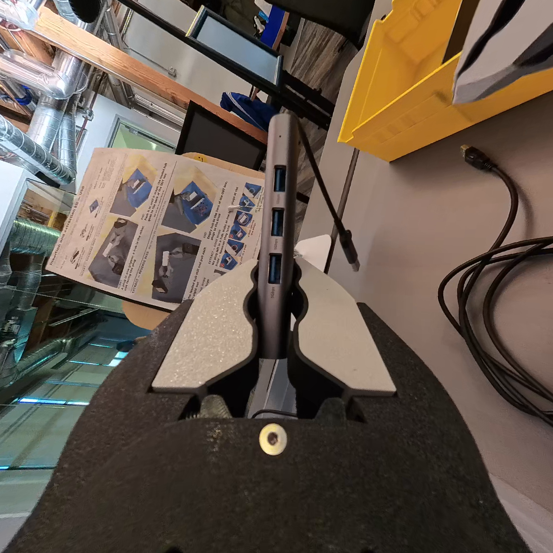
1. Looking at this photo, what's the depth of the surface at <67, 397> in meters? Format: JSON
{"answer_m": 4.34}
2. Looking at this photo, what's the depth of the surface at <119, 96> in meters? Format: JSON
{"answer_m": 3.47}
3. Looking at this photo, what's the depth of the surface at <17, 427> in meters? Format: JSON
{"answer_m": 3.37}
